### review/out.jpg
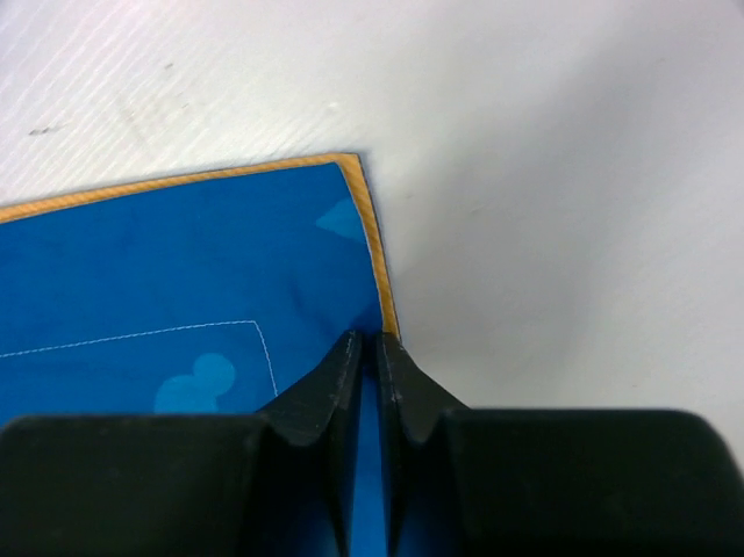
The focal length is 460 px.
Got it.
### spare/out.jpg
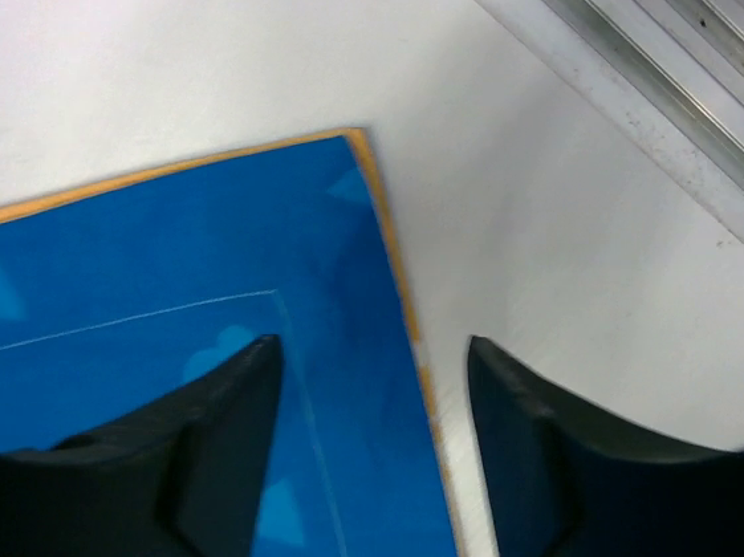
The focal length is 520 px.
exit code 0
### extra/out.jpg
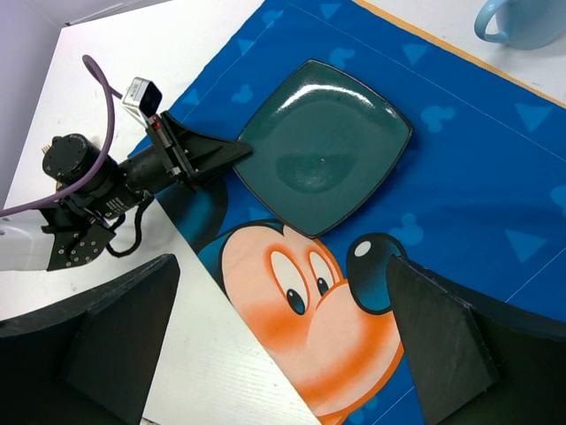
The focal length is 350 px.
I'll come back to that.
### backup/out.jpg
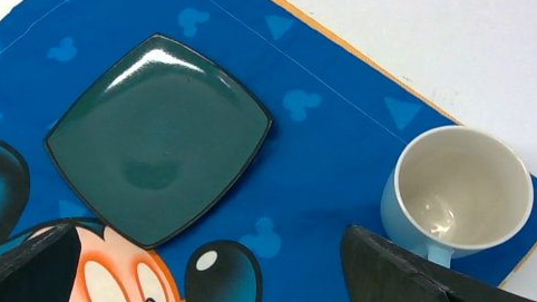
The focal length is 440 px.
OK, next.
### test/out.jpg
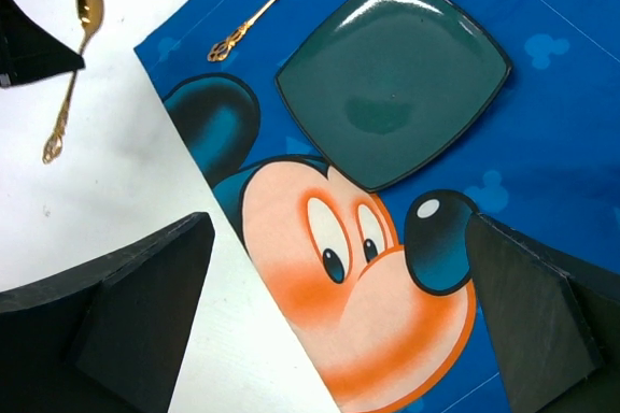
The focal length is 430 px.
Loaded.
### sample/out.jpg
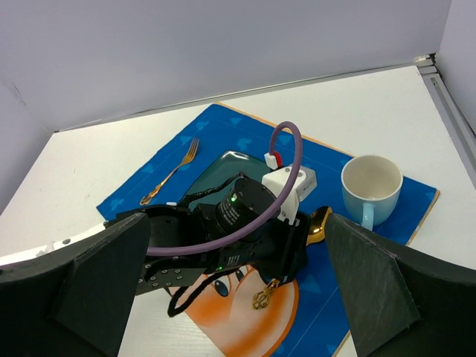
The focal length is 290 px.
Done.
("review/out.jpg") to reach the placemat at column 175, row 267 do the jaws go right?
No.
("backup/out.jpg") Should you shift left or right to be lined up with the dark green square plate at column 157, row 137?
Left.
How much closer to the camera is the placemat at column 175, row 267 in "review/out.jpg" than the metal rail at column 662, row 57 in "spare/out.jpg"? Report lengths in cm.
4.1 cm.
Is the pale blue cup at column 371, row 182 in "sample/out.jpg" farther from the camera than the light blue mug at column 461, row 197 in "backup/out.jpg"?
Yes.
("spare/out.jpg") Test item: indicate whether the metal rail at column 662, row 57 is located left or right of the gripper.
Right.
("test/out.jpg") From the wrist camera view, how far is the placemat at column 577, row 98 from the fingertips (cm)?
Around 29.4 cm.
